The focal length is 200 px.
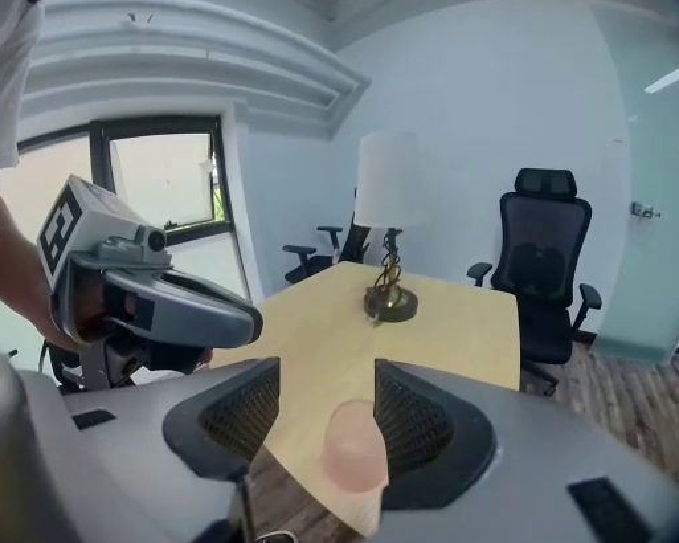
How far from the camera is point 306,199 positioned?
1697mm

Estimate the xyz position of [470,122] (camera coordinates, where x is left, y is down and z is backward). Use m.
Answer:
(-0.899, -0.976, -1.030)

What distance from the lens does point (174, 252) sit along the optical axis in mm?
1197

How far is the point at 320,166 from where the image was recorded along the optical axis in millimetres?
1759

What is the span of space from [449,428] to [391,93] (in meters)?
1.95

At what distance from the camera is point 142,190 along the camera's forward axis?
0.98 metres

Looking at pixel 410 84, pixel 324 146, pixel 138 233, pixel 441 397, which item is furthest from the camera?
pixel 324 146

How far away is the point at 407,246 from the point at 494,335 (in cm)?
136.4

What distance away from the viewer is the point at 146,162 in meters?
0.94

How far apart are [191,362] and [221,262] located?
5.365 feet

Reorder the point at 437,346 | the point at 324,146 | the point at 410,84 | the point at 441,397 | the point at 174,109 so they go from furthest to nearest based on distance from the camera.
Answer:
the point at 324,146
the point at 410,84
the point at 174,109
the point at 437,346
the point at 441,397

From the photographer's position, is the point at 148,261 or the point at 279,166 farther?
the point at 279,166

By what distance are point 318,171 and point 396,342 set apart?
1.77 m

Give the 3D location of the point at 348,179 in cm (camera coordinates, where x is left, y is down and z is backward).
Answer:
(-9.8, -88.0, -181.4)

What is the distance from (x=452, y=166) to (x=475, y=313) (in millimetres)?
1238

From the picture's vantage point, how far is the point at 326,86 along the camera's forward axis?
1377 millimetres

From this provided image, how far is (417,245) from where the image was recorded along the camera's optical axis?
1.59 meters

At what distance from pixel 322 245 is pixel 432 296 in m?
1.52

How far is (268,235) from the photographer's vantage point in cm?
147.0

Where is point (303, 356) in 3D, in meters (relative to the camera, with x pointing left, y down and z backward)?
(0.065, 0.160, -0.355)

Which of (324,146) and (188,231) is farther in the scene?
(324,146)

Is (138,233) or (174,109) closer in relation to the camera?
(138,233)

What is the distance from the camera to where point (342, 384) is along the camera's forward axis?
11.66 inches
